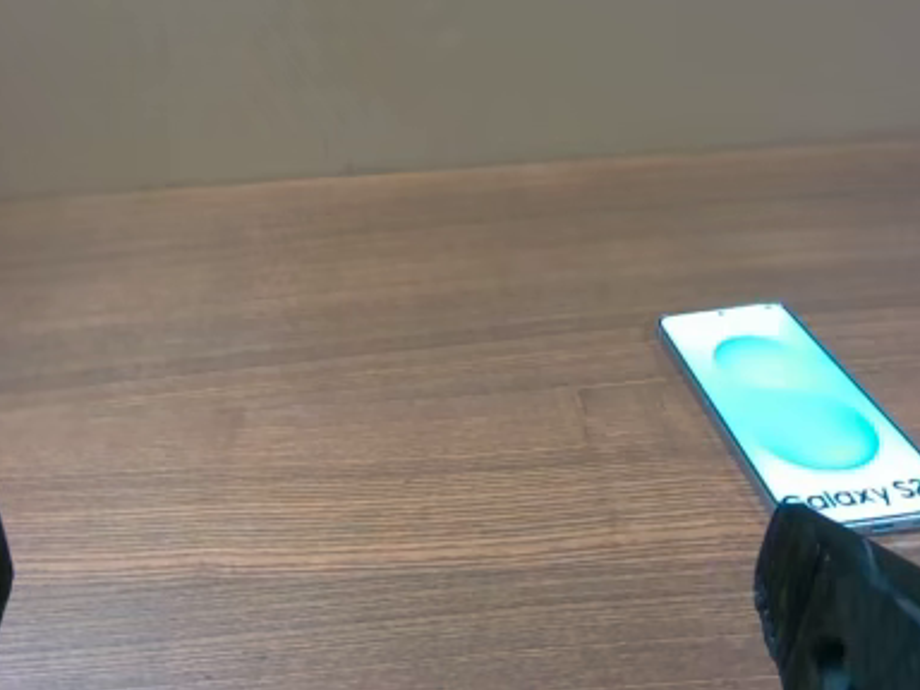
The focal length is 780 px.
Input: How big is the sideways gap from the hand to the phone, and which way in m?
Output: Right 0.179 m.
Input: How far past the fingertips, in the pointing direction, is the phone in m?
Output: ~0.181 m.
